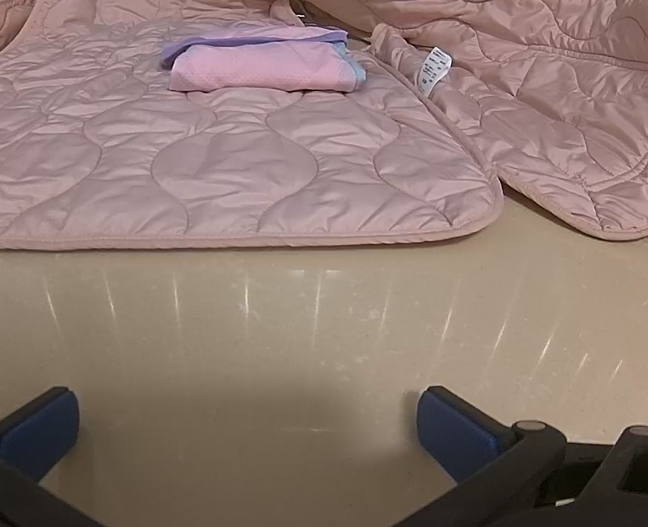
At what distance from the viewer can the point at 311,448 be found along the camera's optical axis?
14.5 cm

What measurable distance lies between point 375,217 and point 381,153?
7.4 cm

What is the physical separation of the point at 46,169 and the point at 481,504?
0.267m

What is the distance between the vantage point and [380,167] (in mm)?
279

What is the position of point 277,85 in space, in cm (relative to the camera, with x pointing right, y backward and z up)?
(-3.1, -36.6, 13.0)

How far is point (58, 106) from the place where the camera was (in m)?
0.326

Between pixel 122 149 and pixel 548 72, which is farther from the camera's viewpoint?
pixel 548 72

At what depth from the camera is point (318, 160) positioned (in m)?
0.281

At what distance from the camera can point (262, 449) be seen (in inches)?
5.64

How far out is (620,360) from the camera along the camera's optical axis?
0.184 meters

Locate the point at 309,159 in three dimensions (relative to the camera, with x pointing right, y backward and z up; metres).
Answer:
(-0.007, -0.278, 0.056)

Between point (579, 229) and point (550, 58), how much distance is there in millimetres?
231

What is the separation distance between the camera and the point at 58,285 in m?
0.189

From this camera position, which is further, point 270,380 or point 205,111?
point 205,111

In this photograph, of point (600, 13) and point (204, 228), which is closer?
point (204, 228)

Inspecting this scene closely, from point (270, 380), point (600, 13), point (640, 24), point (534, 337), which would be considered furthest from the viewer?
point (600, 13)

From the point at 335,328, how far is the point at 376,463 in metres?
0.056

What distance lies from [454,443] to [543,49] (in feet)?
1.396

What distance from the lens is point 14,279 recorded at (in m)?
0.189

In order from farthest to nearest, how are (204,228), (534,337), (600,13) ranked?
(600,13), (204,228), (534,337)

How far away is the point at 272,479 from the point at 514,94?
15.65 inches

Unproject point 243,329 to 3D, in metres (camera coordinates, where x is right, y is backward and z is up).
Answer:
(-0.028, -0.181, -0.023)

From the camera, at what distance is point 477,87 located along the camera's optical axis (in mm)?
415
